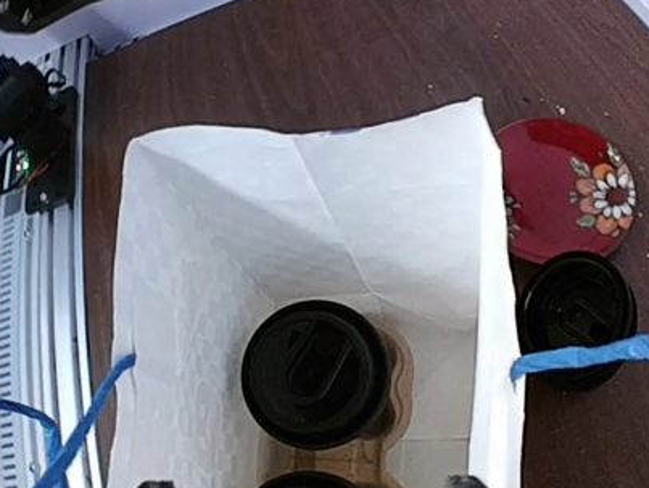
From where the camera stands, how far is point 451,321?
1.338 feet

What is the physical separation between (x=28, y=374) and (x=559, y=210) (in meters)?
0.54

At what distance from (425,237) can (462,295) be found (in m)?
0.09

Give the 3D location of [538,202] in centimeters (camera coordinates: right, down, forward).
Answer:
(19.3, -3.6, 46.7)

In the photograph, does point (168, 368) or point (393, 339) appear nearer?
point (168, 368)

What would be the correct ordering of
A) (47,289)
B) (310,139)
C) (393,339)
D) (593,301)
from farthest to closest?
(47,289), (393,339), (593,301), (310,139)

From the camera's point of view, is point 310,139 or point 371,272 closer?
point 310,139

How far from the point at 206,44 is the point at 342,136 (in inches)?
20.73

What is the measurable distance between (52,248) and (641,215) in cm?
60.9

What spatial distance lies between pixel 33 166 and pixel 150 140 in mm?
478

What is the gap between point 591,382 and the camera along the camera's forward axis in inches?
14.53

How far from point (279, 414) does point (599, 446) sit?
0.26 m

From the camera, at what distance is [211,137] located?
22.1cm

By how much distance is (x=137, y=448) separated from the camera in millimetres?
196

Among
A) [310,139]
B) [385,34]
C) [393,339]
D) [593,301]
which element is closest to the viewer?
[310,139]

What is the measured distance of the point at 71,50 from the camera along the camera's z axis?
729 millimetres

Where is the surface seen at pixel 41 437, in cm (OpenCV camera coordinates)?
(-27.2, 19.1, 46.0)

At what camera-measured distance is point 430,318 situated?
0.40m

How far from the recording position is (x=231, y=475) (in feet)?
0.99

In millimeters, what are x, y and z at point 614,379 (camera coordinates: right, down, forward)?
(233, 110, 390)

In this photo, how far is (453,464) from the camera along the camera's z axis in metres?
0.39

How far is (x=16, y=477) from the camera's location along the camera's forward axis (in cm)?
44.5

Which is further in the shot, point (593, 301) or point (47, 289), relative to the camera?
point (47, 289)
